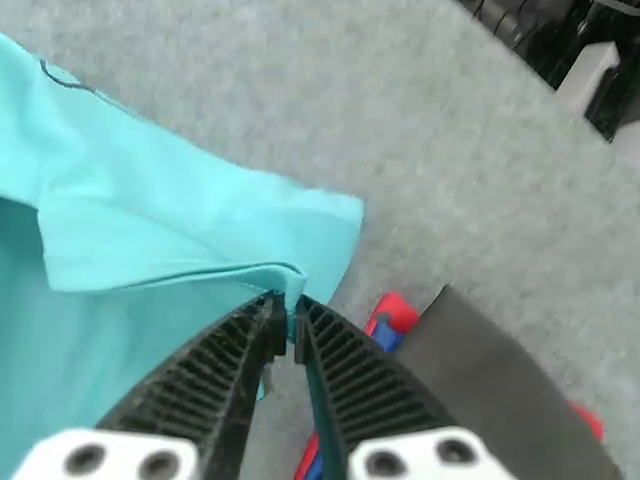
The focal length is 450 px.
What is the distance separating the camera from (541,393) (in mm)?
271

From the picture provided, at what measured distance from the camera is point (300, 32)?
30.0 cm

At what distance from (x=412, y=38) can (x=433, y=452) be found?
30.2cm

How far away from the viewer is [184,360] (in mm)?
98

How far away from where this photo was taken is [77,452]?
73mm

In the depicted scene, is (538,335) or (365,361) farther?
(538,335)

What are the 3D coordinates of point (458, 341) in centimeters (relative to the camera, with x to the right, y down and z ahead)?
(8.4, 6.2, 26.5)

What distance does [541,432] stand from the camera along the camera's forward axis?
26.7cm

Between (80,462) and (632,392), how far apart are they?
1.279 ft

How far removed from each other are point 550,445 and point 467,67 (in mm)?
252

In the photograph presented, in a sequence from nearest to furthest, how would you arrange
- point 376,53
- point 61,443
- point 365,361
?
point 61,443 → point 365,361 → point 376,53

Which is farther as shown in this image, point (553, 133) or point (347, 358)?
point (553, 133)

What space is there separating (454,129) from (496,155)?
0.04 metres

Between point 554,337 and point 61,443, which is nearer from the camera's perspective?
point 61,443

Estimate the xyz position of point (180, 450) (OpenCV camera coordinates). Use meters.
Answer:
(-0.021, 0.034, 0.073)

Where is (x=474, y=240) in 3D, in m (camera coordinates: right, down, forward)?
(0.111, 0.004, 0.316)

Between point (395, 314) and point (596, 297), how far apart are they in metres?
0.17

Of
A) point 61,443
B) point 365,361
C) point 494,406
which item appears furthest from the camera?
point 494,406

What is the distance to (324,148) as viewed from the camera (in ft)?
0.97

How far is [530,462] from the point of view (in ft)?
0.86

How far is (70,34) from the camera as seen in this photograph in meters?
0.27

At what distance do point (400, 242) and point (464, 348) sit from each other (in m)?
0.08

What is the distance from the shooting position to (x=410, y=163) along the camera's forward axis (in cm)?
31.0
